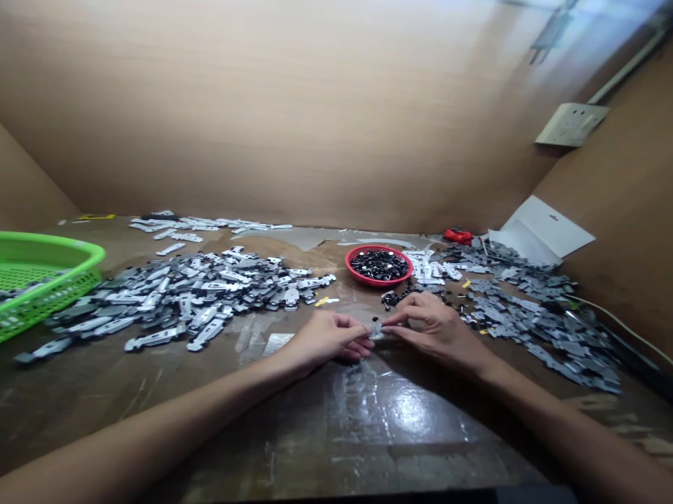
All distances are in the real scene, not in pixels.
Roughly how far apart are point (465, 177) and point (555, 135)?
0.18 metres

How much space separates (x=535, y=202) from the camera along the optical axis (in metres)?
0.54

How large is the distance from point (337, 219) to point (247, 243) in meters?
0.26

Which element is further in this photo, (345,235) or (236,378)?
(345,235)

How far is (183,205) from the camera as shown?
62.3cm

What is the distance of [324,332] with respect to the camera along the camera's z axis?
0.27 metres

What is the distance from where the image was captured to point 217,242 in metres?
0.56

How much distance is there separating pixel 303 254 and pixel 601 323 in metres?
0.62

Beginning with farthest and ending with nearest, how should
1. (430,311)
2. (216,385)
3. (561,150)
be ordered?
(561,150), (430,311), (216,385)

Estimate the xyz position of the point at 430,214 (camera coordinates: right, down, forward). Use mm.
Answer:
(273, -145, 620)

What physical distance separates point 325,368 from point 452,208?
0.59 meters

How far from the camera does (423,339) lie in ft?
0.86

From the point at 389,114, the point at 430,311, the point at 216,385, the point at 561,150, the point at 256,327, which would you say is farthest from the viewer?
the point at 561,150

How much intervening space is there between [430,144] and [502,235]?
411 mm

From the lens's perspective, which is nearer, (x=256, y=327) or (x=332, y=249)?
(x=256, y=327)

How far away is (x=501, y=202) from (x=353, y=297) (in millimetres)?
548

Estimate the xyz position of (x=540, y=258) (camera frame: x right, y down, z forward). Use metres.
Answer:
(0.503, 0.022, 0.509)

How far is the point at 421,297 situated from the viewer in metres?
0.30

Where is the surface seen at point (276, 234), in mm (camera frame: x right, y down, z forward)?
(-162, -65, 616)

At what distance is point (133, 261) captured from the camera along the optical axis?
0.48m

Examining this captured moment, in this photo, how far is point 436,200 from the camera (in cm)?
58.1

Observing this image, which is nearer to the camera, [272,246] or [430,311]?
[430,311]

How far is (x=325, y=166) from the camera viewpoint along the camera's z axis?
0.50m
